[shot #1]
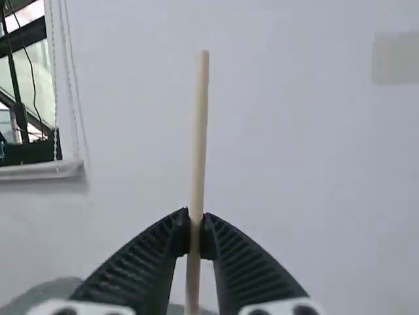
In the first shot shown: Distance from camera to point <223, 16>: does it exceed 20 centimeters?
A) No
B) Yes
B)
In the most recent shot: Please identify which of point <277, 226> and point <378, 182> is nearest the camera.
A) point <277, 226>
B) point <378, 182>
B)
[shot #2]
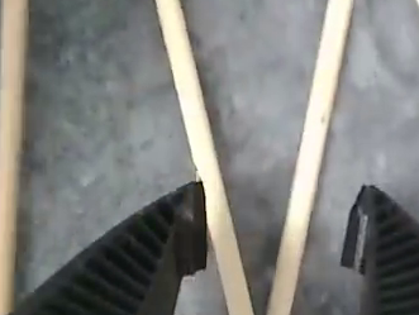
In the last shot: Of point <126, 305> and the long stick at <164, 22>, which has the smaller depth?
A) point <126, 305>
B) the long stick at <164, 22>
A)
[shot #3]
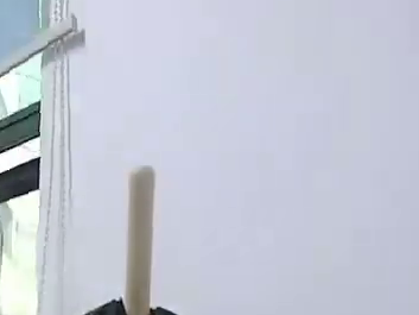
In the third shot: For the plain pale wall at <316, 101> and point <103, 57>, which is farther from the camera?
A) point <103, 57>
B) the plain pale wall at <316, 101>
A)
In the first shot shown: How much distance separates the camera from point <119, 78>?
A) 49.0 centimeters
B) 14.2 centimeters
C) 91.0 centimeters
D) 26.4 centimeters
A)
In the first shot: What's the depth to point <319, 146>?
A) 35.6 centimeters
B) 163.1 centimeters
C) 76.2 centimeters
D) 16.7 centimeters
A)
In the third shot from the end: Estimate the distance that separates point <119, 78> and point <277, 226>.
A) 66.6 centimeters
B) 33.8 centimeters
B)
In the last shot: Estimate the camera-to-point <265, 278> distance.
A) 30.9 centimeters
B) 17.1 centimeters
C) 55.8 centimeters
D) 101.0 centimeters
C)
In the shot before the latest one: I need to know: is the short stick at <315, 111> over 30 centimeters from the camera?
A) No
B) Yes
A)
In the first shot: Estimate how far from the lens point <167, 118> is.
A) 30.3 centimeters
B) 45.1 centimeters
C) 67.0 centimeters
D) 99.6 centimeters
B)
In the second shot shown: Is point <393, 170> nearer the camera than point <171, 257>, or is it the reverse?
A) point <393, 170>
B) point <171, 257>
B)
